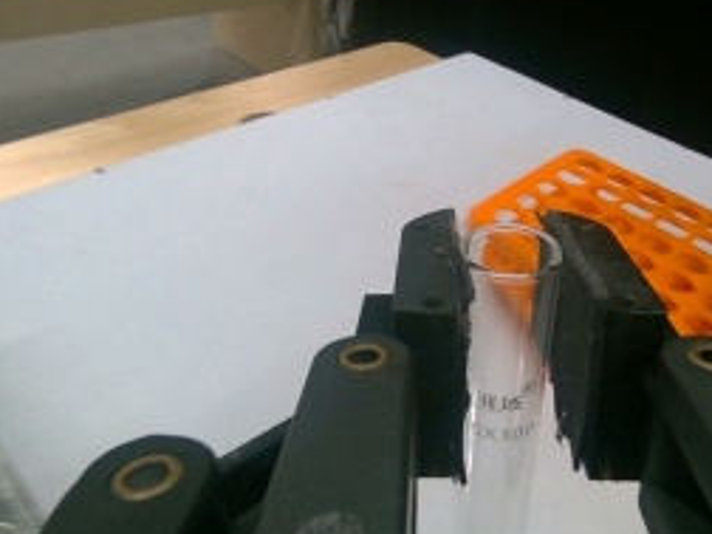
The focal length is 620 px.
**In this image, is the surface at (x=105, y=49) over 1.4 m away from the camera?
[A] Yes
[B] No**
[A]

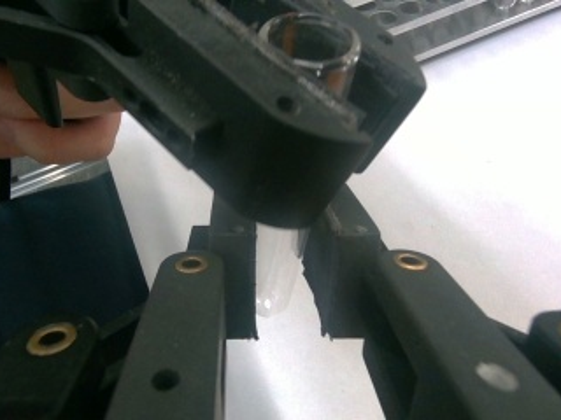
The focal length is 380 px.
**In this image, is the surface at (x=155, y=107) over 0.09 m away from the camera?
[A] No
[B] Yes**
[A]

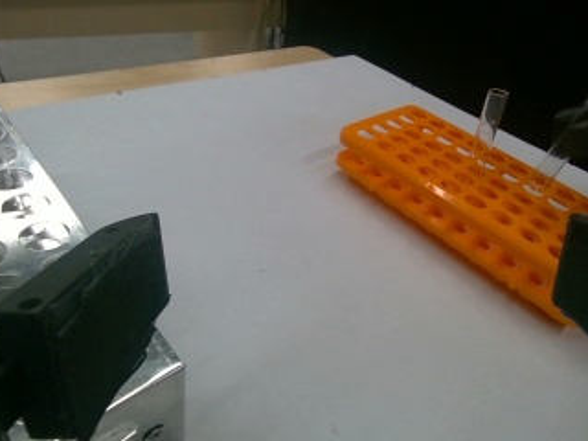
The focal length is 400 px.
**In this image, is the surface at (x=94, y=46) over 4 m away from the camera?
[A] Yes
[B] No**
[B]

